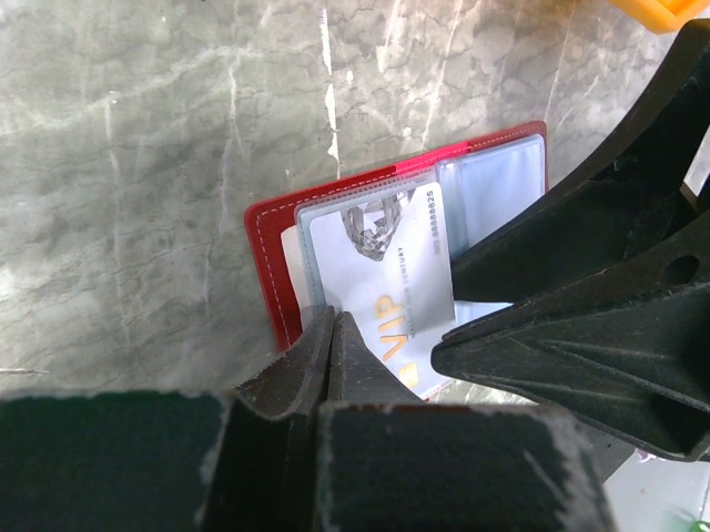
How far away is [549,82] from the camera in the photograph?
0.210 m

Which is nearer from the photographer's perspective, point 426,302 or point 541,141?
point 426,302

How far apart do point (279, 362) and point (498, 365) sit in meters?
0.078

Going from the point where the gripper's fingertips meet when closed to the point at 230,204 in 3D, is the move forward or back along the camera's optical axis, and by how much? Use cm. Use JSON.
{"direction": "back", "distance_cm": 2.0}

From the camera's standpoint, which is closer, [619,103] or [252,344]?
[252,344]

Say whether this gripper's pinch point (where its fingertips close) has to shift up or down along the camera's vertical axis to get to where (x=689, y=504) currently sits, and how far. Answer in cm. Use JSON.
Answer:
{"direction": "down", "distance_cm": 32.6}

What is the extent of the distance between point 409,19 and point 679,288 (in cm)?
12.1

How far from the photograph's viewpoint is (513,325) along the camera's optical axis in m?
0.129

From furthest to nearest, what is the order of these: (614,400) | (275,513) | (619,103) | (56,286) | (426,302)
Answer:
(619,103) → (426,302) → (614,400) → (56,286) → (275,513)

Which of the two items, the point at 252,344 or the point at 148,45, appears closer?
the point at 148,45

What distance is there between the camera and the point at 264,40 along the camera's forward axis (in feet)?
0.409

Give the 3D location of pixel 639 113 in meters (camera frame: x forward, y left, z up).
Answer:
(0.138, -0.092, 0.050)

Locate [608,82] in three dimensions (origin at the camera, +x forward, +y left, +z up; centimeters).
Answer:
(24.3, -14.4, 10.6)

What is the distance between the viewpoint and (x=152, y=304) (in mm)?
122

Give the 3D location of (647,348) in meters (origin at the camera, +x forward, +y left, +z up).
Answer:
(0.120, -0.082, -0.022)

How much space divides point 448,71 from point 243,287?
11.5 centimetres

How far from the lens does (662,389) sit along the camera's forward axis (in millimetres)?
118

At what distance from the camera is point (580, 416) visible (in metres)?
0.136

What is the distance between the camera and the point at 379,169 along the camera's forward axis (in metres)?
0.159

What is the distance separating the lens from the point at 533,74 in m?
0.201

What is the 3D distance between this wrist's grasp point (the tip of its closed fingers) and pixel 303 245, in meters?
0.028

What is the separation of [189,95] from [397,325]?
10.4 cm

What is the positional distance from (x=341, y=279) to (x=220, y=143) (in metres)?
0.058

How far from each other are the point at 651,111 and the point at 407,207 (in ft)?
0.266

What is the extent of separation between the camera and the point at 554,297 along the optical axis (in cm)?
12.4

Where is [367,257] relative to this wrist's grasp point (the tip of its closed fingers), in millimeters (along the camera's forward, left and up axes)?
(4, -11, 22)

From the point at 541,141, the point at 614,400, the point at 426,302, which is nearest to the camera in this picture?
the point at 614,400
